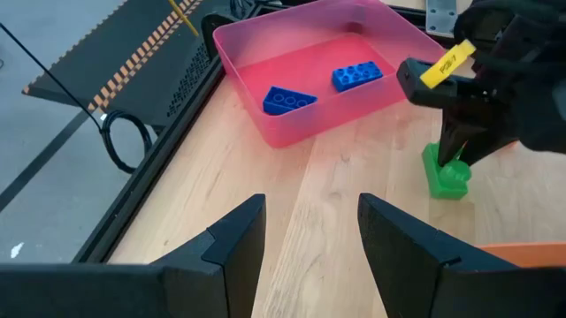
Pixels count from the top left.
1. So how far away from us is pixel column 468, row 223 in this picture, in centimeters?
29.7 centimeters
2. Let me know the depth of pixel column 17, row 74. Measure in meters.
1.725 meters
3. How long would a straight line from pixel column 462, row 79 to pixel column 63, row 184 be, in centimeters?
159.4 centimeters
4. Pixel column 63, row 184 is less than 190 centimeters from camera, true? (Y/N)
Y
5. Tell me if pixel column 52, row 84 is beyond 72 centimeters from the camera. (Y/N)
Y
